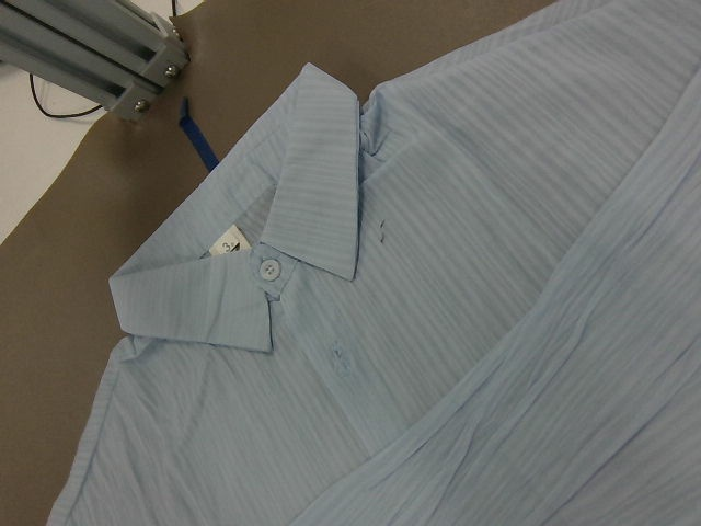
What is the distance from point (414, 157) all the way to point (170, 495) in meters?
0.251

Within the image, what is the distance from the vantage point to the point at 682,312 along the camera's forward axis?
20.7cm

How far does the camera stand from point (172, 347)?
327 millimetres

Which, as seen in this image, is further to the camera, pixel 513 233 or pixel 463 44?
pixel 463 44

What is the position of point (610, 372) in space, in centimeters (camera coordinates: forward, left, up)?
(21.6, -11.0, -4.7)

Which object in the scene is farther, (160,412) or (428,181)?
(160,412)

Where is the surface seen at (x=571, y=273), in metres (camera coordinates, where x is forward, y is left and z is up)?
(0.227, -0.098, -0.005)

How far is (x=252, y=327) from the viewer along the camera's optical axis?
299mm

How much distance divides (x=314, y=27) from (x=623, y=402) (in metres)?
0.261

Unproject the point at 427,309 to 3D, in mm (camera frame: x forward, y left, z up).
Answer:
(255, -38, -24)

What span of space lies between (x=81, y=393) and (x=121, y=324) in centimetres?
6.5

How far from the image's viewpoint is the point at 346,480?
26.3cm

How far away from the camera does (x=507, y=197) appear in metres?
0.244

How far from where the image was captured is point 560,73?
0.787ft

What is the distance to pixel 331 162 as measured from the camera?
28.3 centimetres

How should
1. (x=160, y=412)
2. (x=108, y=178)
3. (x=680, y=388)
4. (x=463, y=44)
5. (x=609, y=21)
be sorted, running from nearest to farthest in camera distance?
1. (x=680, y=388)
2. (x=609, y=21)
3. (x=463, y=44)
4. (x=160, y=412)
5. (x=108, y=178)

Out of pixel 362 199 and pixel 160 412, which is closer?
pixel 362 199

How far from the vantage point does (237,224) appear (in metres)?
0.315

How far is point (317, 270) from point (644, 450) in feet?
0.578

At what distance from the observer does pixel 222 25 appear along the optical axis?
1.112ft

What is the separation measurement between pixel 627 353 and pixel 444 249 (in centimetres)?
9.3

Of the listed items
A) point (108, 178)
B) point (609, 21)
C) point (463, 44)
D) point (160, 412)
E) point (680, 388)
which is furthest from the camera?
point (108, 178)

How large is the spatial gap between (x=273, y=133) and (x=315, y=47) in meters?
0.057
